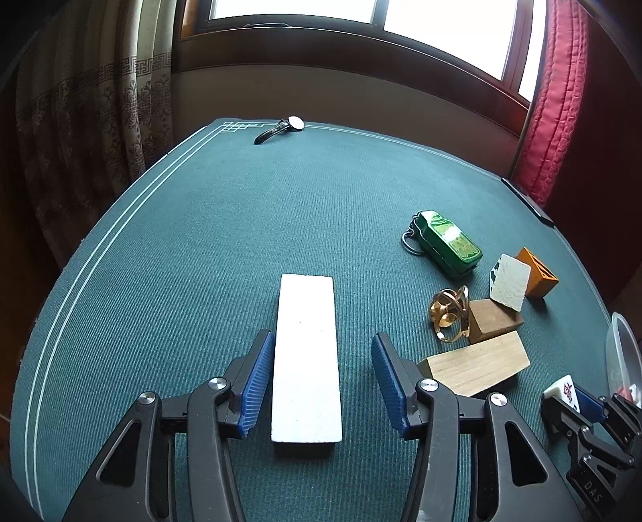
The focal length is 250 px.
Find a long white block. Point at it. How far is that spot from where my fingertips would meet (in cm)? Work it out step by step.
Where the fingertips would meet: pixel (321, 336), depth: about 13.1 cm
Long white block: pixel (307, 357), depth: about 10.6 cm
Ahead = object depth - fingertip depth = 10.6 - 13.1 = -2.5 cm
Right of the fingertips: about -0.6 cm
Down from the fingertips: about 0.4 cm
Distance = sqrt(ahead^2 + right^2 + down^2) = sqrt((-2.5)^2 + (-0.6)^2 + 0.4^2) = 2.6 cm
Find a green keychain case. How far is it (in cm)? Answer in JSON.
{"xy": [447, 243], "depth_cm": 17.7}
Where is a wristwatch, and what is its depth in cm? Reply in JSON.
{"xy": [283, 128], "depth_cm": 33.6}
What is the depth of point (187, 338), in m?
0.12
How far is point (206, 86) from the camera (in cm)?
47.7
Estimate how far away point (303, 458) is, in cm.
9.0
